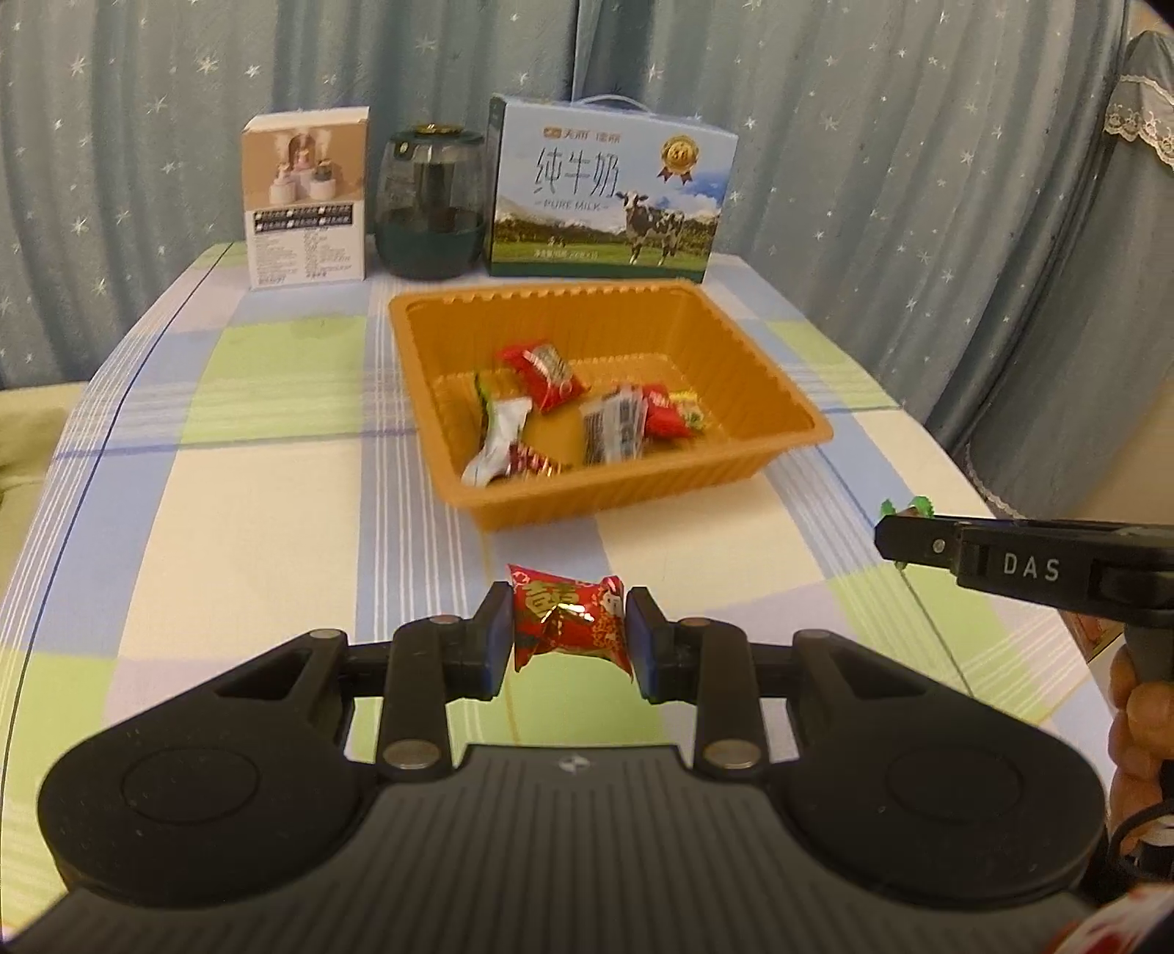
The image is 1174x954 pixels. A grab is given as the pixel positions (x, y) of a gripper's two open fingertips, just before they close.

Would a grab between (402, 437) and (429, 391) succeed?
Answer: No

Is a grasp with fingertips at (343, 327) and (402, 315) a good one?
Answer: No

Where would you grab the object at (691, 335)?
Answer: [[379, 422], [452, 404]]

